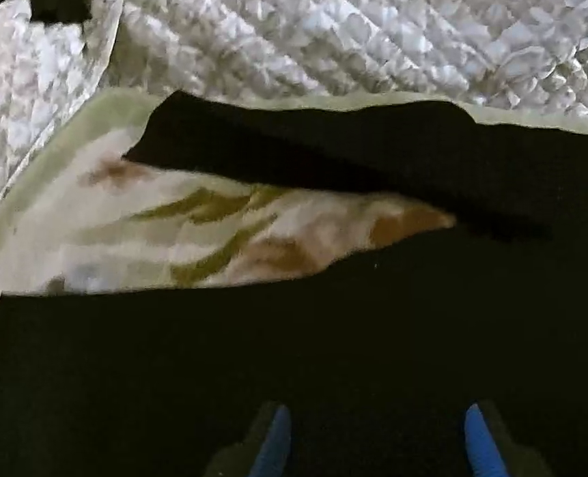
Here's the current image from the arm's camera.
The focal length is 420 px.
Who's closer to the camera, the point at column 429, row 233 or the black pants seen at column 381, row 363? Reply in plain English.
In the comparison between the point at column 429, row 233 and the black pants seen at column 381, row 363, the closer to the camera is the black pants seen at column 381, row 363.

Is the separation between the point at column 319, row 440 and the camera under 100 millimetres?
nope

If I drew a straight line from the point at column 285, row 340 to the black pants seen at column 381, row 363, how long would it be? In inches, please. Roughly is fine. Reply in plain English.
The straight-line distance between the point at column 285, row 340 and the black pants seen at column 381, row 363 is 2 inches.

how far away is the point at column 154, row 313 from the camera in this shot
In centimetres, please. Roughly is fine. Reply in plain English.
The range from the camera to the point at column 154, row 313 is 21 centimetres.

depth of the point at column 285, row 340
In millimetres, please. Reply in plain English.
Measured from the camera, the point at column 285, row 340 is 194 millimetres away.

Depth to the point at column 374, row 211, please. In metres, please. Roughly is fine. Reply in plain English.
The camera sees the point at column 374, row 211 at a depth of 0.27 metres.

